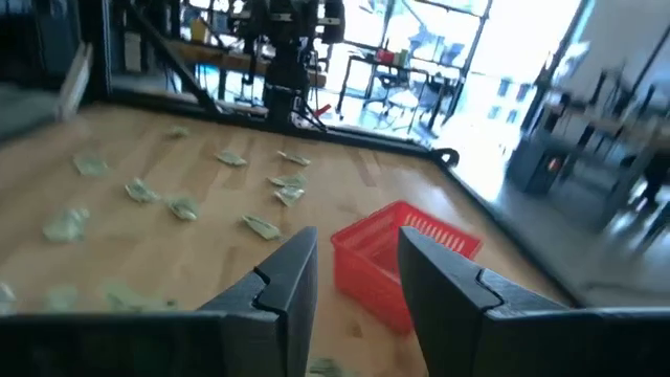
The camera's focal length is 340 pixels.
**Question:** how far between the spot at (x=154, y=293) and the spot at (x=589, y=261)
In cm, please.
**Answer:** around 292 cm

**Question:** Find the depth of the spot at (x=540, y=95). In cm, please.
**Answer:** around 398 cm

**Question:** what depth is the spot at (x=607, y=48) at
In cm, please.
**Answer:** around 342 cm

